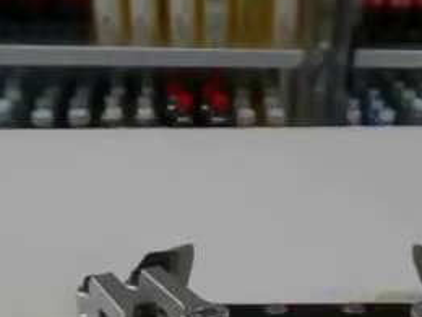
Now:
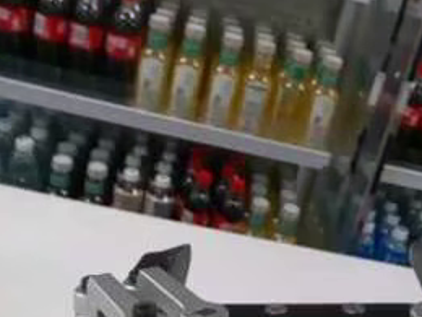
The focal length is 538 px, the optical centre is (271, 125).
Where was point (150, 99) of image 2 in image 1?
[112, 34]
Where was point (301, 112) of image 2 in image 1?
[265, 16]
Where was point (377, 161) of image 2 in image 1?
[346, 49]
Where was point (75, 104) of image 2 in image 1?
[41, 55]
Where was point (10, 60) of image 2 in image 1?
out of view
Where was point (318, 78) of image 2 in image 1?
out of view
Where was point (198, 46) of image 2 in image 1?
out of view
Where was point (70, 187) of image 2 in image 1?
hidden
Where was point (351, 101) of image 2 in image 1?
out of view
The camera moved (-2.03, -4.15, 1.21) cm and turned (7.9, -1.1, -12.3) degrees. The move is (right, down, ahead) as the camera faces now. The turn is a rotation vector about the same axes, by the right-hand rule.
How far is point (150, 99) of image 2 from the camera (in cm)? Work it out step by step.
Match in image 1: (112, 34)
Lens distortion: small
Without the rotation = (112, 34) rotated by (-7.9, 1.1, 12.3) degrees = (140, 79)
Disparity in y = 79 − 99 = -20 px
Pixels from centre = 79 − 125 = -46 px
Depth = (focal length × move down − pixels from centre × move ahead) ÷ disparity = (538 × (-4.15) − (-46) × 1.21) ÷ (-20) = (-2232.7 − (-55.66)) ÷ (-20) = -2177.04 ÷ (-20) = 108.9 cm
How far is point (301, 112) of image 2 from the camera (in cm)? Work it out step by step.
Match in image 1: (265, 16)
Lens distortion: small
Without the rotation = (265, 16) rotated by (-7.9, 1.1, 12.3) degrees = (290, 93)
Disparity in y = 93 − 112 = -19 px
Pixels from centre = 93 − 125 = -32 px
Depth = (focal length × move down − pixels from centre × move ahead) ÷ disparity = (538 × (-4.15) − (-32) × 1.21) ÷ (-19) = (-2232.7 − (-38.72)) ÷ (-19) = -2193.98 ÷ (-19) = 115.5 cm
